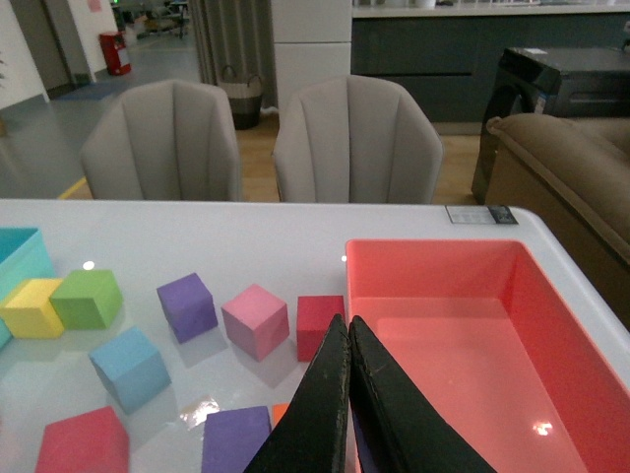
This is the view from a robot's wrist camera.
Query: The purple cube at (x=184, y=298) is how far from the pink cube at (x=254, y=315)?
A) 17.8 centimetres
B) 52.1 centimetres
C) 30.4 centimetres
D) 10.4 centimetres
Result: D) 10.4 centimetres
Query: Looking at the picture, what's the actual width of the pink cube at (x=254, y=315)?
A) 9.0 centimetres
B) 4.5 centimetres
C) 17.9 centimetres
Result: A) 9.0 centimetres
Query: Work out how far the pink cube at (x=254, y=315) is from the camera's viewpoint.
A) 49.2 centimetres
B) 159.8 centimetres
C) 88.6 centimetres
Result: A) 49.2 centimetres
